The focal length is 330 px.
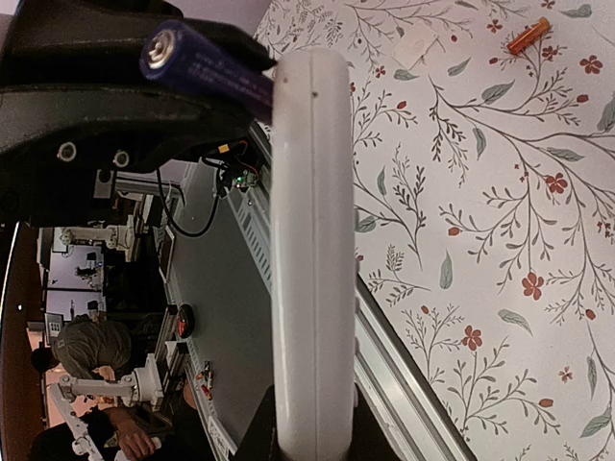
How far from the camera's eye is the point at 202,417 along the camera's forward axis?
64.1 cm

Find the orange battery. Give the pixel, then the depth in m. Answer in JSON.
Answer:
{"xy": [528, 36], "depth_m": 0.184}

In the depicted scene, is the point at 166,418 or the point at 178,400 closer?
the point at 178,400

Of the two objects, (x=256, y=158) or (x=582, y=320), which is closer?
(x=582, y=320)

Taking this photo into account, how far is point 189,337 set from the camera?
0.69 metres

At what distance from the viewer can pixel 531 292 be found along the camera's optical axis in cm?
19.1

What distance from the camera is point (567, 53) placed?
0.17 metres

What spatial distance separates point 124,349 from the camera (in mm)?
2345

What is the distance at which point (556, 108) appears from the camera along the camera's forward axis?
0.18 metres

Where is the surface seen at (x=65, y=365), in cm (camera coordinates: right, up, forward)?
(-190.4, -106.8, 193.0)

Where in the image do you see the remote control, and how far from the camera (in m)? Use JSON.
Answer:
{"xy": [312, 240], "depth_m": 0.059}

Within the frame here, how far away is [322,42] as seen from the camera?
1.302 ft

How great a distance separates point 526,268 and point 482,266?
0.04m

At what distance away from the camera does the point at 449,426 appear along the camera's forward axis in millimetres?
224

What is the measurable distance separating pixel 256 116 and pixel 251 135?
471mm

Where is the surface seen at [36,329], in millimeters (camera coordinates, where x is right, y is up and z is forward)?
(-2956, -1092, 2586)

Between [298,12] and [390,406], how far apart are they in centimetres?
55.3

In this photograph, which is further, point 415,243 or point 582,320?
point 415,243

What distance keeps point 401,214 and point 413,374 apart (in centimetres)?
14.4
